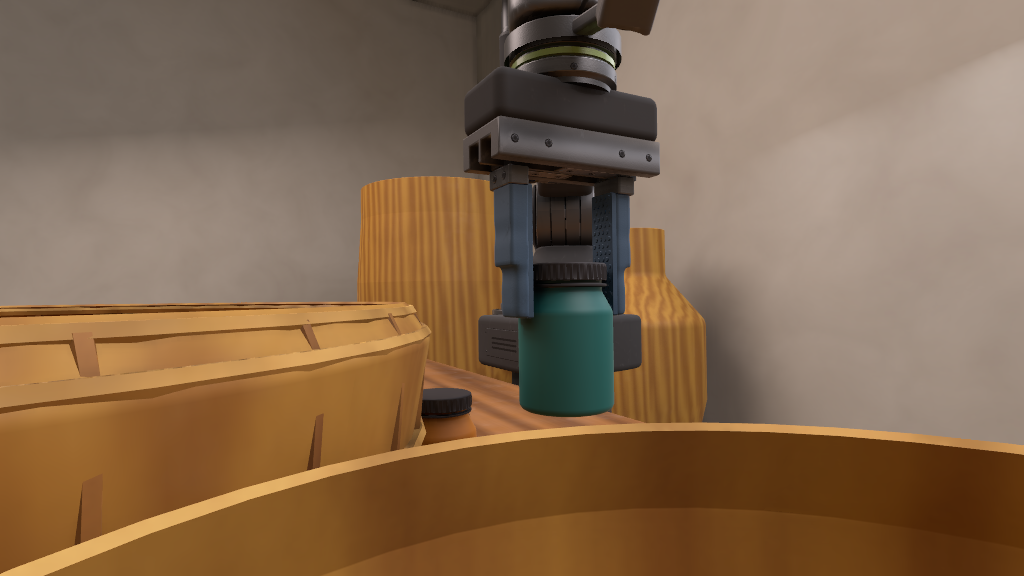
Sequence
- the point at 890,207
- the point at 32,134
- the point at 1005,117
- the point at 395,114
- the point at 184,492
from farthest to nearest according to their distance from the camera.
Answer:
the point at 395,114
the point at 32,134
the point at 890,207
the point at 1005,117
the point at 184,492

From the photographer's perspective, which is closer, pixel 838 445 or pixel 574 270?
pixel 838 445

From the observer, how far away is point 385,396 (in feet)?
0.599

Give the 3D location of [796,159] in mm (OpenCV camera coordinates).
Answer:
(976, -441, 1834)

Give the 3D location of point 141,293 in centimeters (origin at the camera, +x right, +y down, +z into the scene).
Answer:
(-213.5, 3.2, 307.9)

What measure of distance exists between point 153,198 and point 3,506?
3.673 metres

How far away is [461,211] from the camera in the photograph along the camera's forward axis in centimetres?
209.9

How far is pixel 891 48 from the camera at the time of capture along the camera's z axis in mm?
1573

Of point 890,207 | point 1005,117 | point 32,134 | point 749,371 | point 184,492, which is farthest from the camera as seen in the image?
point 32,134

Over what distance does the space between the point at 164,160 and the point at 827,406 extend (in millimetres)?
3564

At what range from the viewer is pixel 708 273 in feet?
7.112

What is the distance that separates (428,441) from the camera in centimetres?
37.7

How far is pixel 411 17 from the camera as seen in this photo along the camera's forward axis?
3882mm

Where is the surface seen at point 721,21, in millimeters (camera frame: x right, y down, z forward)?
(826, -1051, 2107)

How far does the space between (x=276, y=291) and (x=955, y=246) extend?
335.2cm

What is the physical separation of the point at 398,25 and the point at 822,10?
9.646ft

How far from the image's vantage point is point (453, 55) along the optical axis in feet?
13.236

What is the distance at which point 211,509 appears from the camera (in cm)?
6.1

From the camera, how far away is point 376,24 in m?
3.759

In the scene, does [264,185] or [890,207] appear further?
[264,185]

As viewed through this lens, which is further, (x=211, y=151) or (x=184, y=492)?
(x=211, y=151)

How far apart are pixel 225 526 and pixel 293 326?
0.087 meters

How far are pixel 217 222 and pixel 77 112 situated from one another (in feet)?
2.906
